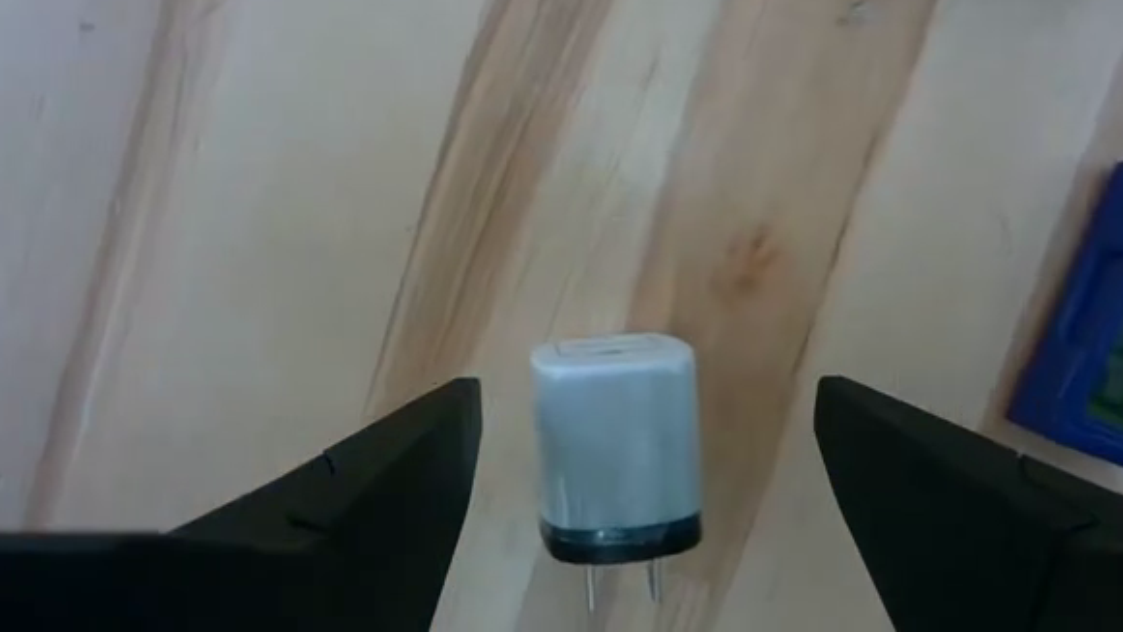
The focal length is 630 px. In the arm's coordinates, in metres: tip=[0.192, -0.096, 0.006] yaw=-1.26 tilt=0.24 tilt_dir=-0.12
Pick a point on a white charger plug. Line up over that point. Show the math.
White charger plug: pixel (617, 443)
Where the gripper would land: (654, 398)
Offset right in the image: about -0.008 m
Offset up in the image: about -0.005 m
Image right, in the arm's axes = (cos(yaw), sin(yaw)) = (cos(-1.26), sin(-1.26)) = (0.306, -0.952)
Image up, in the arm's axes = (-sin(yaw), cos(yaw)) = (0.952, 0.306)
Move = offset right * image right + offset up * image up = -0.008 * (0.306, -0.952) + (-0.005) * (0.952, 0.306) = (-0.007, 0.006) m
New position = tip + move = (0.192, -0.096) + (-0.007, 0.006) = (0.185, -0.090) m
Distance to move = sqrt((-0.007)^2 + 0.006^2) = 0.009 m
Lined up to begin with (within 0.02 m)? 0.009 < 0.02, so yes
